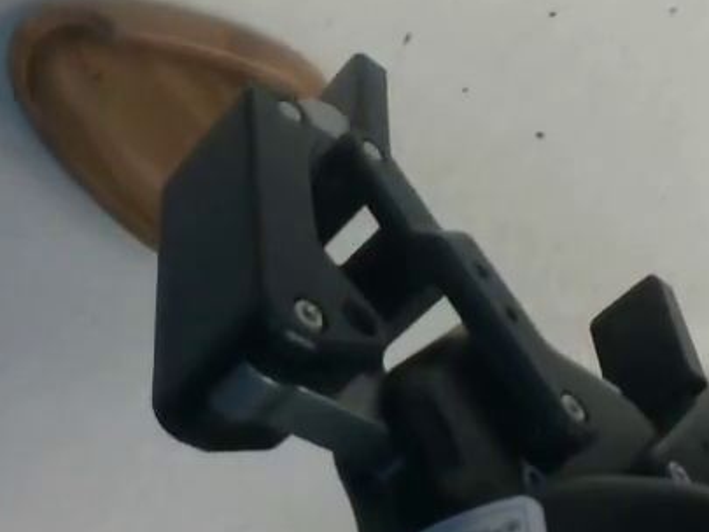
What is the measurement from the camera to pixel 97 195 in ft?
1.144

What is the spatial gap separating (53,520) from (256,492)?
8.5 cm

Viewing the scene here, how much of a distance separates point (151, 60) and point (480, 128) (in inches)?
4.79

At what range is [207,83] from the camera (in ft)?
1.098

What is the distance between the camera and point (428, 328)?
433mm

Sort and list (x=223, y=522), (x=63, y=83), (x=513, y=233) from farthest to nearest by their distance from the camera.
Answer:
(x=223, y=522), (x=513, y=233), (x=63, y=83)

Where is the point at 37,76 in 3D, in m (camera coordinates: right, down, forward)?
(-0.093, -0.055, 0.319)

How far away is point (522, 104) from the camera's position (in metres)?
0.384

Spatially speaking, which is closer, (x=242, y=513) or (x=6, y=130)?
(x=6, y=130)

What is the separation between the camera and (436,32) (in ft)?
1.170

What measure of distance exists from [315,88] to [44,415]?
0.162 meters

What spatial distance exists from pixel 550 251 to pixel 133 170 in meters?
0.174

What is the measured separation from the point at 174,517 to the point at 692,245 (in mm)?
249

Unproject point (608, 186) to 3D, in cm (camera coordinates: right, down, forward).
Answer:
(9.9, -3.1, 41.8)

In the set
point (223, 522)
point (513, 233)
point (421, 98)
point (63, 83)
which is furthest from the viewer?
point (223, 522)

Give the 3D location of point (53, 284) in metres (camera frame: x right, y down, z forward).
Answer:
(-0.103, 0.006, 0.367)

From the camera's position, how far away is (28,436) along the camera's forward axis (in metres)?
0.402

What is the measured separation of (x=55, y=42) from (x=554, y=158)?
18.5 cm

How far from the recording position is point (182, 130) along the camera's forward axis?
0.341m

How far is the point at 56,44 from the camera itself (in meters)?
0.316

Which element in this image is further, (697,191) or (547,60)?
(697,191)

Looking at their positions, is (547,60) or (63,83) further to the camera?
(547,60)

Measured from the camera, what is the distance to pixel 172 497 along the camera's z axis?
1.460ft
